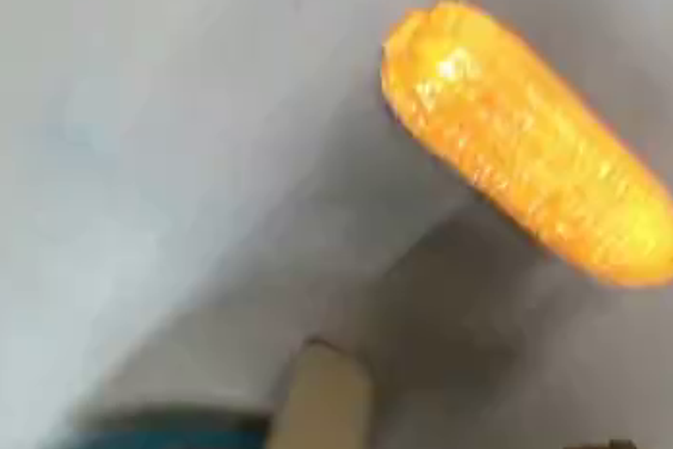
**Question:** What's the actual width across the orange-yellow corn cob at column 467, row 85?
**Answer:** 43 mm.

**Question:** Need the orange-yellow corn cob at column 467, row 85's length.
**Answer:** 129 mm.

